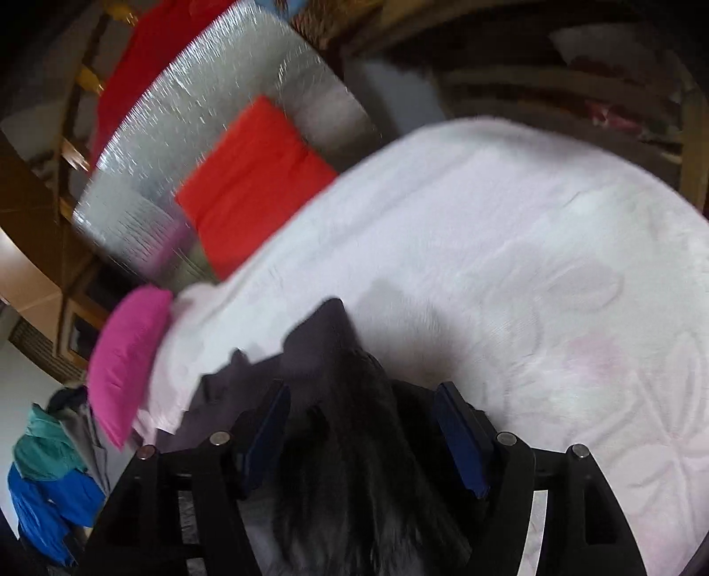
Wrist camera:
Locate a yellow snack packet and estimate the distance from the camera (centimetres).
This photo doesn't show any yellow snack packet.

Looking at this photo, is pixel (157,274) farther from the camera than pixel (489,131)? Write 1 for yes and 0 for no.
1

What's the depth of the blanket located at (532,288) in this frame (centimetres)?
The depth is 15.9 cm.

